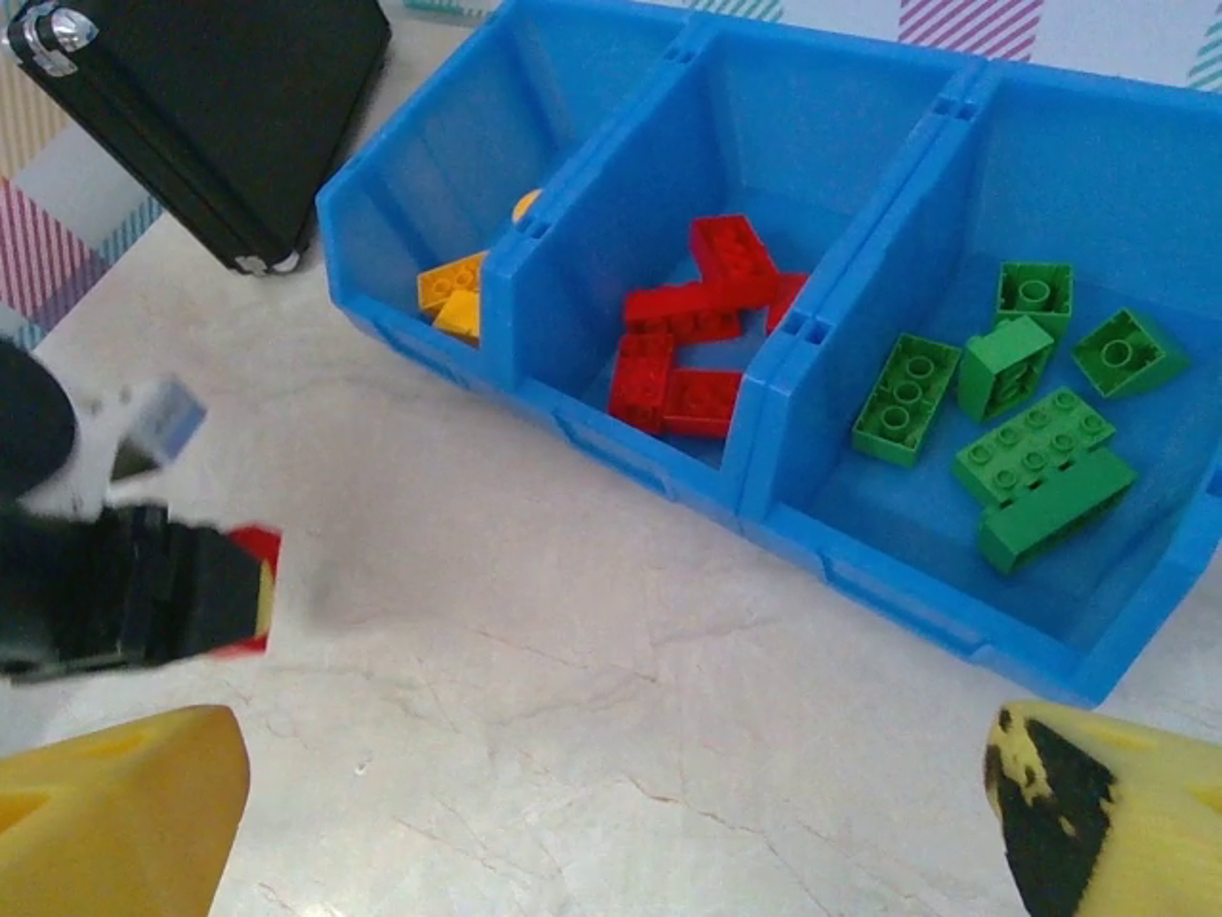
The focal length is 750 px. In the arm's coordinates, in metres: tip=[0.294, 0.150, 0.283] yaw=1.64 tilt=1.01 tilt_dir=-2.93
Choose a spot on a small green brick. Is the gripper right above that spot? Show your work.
Small green brick: at (892, 425)
Going straight down, the gripper lands at: (759, 855)
Offset right in the image ≈ 0.091 m
Offset up in the image ≈ 0.192 m
Image right, in the arm's axes = (cos(yaw), sin(yaw)) = (cos(1.64), sin(1.64)) = (-0.069, 0.998)
Image up, in the arm's axes = (-sin(yaw), cos(yaw)) = (-0.998, -0.069)
Move = offset right * image right + offset up * image up = 0.091 * (-0.069, 0.998) + 0.192 * (-0.998, -0.069) = (-0.198, 0.078) m
New position = tip + move = (0.294, 0.150) + (-0.198, 0.078) = (0.096, 0.228) m
Length of the move = sqrt((-0.198)^2 + 0.078^2) = 0.213 m
Lined up (within 0.02 m)? 0.213 >= 0.02, so no
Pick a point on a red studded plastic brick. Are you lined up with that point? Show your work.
Red studded plastic brick: at (739, 276)
Going straight down, the gripper lands at: (759, 855)
Offset right in the image ≈ 0.024 m (as if seen from straight overhead; perspective puts the point's pixel left of the landing spot)
Offset up in the image ≈ 0.279 m
Image right, in the arm's axes = (cos(yaw), sin(yaw)) = (cos(1.64), sin(1.64)) = (-0.069, 0.998)
Image up, in the arm's axes = (-sin(yaw), cos(yaw)) = (-0.998, -0.069)
Move = offset right * image right + offset up * image up = 0.024 * (-0.069, 0.998) + 0.279 * (-0.998, -0.069) = (-0.280, 0.005) m
New position = tip + move = (0.294, 0.150) + (-0.280, 0.005) = (0.014, 0.155) m
Length of the move = sqrt((-0.280)^2 + 0.005^2) = 0.280 m
Lined up (within 0.02 m)? 0.280 >= 0.02, so no
